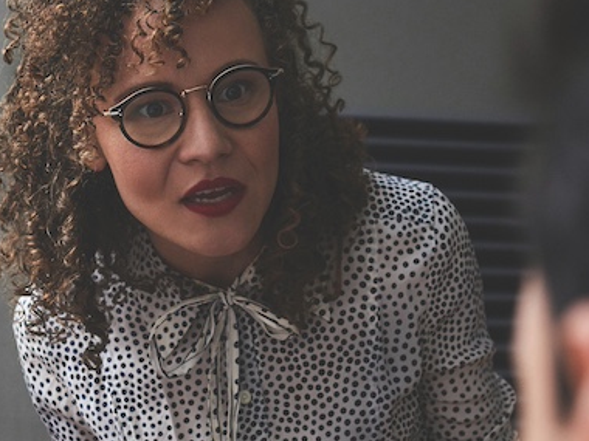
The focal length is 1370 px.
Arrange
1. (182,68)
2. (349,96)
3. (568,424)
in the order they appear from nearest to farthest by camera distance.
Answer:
1. (568,424)
2. (182,68)
3. (349,96)

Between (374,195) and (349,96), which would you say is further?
(349,96)

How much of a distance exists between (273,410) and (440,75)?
41.4 inches

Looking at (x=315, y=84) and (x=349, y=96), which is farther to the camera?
(x=349, y=96)

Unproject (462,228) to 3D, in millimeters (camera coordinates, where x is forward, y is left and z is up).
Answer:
(1545, -187, -9)

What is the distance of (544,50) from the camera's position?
463 millimetres

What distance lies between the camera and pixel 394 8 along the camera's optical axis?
238cm

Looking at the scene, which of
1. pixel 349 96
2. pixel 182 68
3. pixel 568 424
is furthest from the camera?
pixel 349 96

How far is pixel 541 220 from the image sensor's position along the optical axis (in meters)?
0.46

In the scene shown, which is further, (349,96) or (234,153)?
(349,96)

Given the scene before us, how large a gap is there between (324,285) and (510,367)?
99 centimetres

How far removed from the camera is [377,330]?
4.85 feet

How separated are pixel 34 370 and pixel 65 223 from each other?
7.5 inches

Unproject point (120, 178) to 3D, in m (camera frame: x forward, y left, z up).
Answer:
(1.42, 0.18, 0.04)

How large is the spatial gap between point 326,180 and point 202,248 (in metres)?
0.20

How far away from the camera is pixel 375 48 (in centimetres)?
236

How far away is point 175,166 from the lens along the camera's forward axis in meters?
1.38

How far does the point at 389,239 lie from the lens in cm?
149

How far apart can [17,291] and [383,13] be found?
1.01 meters

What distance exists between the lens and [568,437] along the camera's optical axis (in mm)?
450

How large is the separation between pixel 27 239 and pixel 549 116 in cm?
115

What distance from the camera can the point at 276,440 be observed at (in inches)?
57.9

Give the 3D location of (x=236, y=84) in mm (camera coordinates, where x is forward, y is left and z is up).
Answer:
(1405, 59, 139)
